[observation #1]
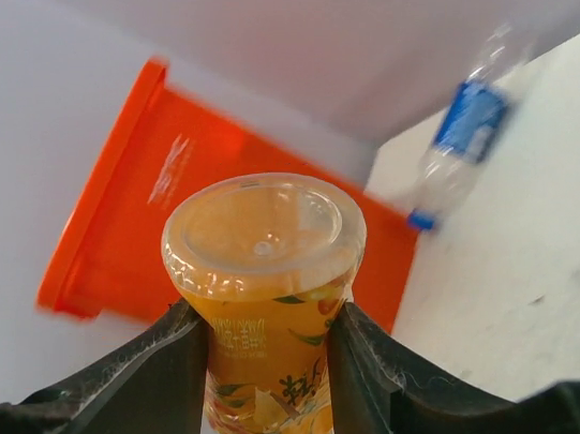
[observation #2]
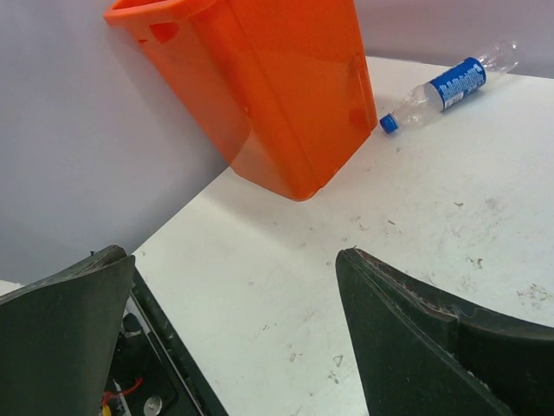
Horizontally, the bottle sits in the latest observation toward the right.
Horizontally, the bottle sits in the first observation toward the right.
